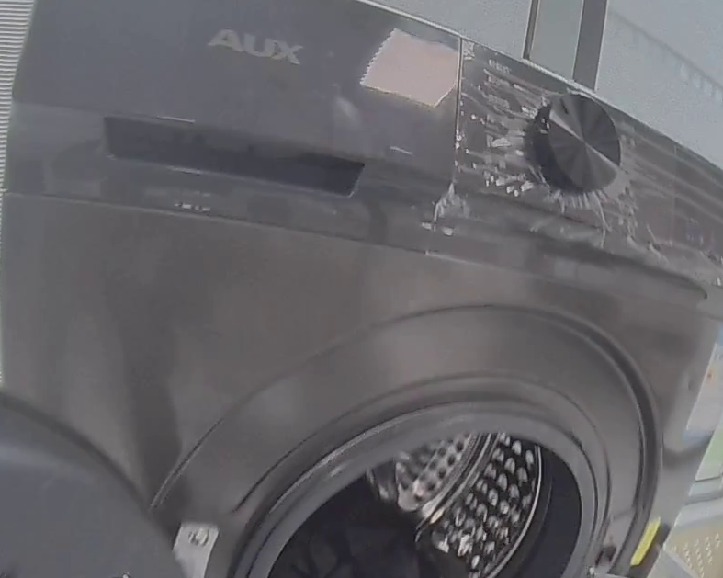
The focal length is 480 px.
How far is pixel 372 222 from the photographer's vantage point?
0.241 m

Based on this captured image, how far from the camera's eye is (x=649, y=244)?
0.980 feet

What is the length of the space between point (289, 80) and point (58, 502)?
19.2cm

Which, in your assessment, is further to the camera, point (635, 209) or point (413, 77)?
point (635, 209)

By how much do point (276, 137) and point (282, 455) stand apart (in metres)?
0.172

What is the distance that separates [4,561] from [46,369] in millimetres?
131

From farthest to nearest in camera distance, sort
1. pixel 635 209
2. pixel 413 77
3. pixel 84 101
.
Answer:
pixel 635 209, pixel 413 77, pixel 84 101

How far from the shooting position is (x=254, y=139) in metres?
0.208

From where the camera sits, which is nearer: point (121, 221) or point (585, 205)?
point (121, 221)

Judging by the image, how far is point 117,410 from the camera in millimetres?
221

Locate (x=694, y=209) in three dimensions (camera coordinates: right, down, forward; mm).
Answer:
(252, -66, 320)

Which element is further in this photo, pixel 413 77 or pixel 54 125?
pixel 413 77

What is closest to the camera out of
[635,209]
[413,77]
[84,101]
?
[84,101]

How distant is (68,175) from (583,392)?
0.352 meters

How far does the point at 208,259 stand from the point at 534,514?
407 millimetres

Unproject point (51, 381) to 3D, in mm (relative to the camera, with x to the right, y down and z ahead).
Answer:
(-154, 43, 208)

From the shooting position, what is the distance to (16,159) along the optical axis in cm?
18.4

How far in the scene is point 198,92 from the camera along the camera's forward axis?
0.196 metres

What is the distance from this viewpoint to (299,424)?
26.0 centimetres

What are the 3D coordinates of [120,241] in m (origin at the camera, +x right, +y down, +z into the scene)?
(-0.111, -0.024, 0.206)

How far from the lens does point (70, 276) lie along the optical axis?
20.2 centimetres

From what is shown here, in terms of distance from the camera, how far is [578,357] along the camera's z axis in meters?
0.319

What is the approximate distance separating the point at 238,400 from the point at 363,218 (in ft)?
0.374
